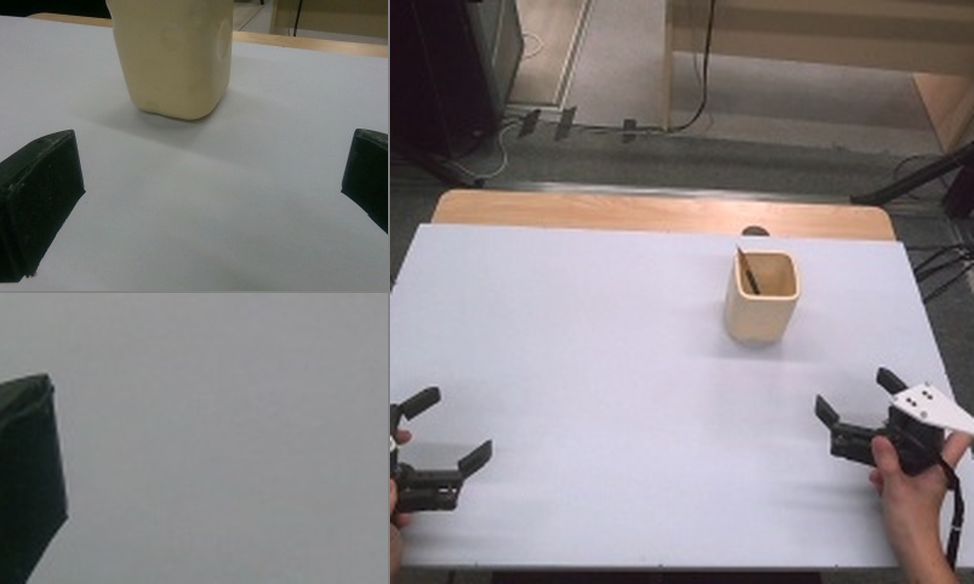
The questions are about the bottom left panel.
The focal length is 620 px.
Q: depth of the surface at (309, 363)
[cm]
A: Somewhere near 27.4 centimeters.
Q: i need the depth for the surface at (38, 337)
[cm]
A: 30.1 centimeters from the camera.
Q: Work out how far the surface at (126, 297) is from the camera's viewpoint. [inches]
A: About 13.0 inches.
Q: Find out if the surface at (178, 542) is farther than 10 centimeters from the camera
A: yes
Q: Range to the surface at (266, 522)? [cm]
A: About 20.5 centimeters.
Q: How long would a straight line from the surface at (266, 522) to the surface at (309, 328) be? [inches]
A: Approximately 5.0 inches.
